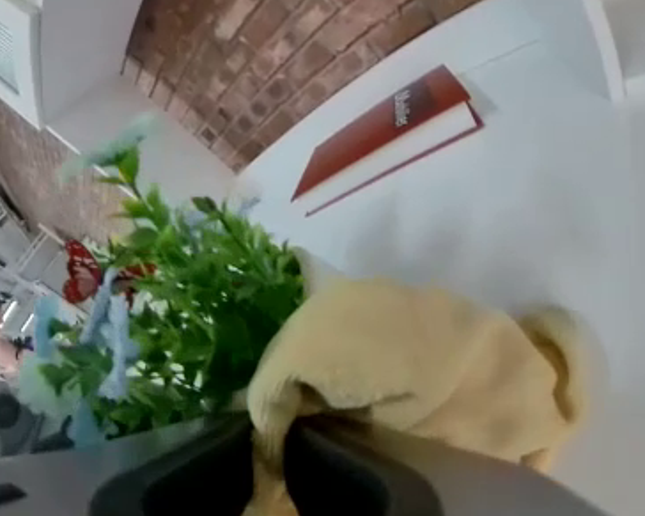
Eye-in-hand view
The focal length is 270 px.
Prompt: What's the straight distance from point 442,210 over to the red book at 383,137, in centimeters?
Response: 13.3

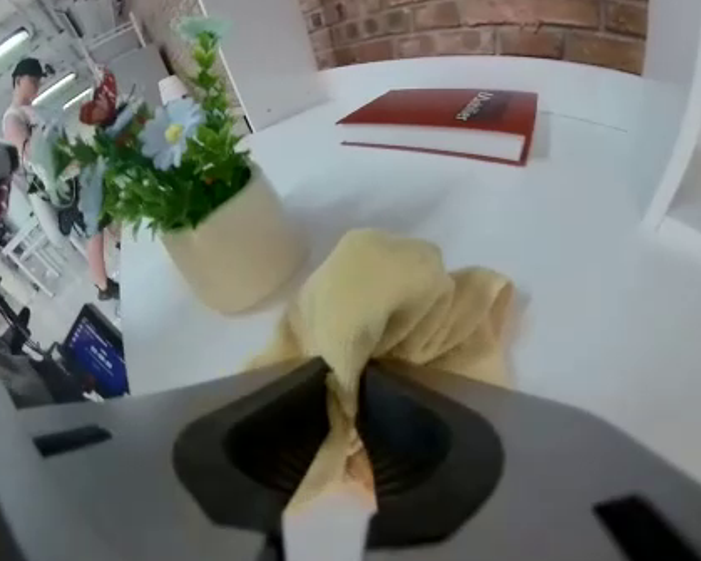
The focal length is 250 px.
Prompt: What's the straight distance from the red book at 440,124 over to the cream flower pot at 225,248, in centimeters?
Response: 25.5

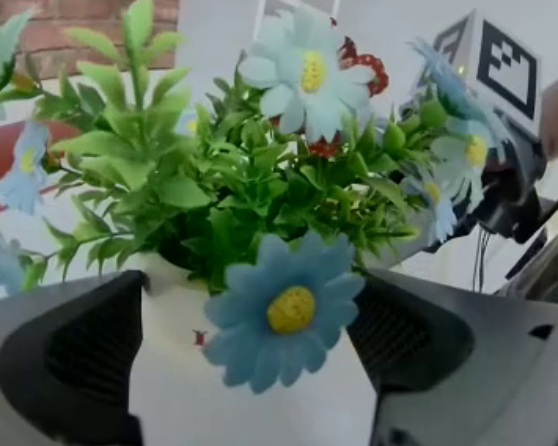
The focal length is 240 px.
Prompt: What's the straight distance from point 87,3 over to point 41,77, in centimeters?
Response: 17.8

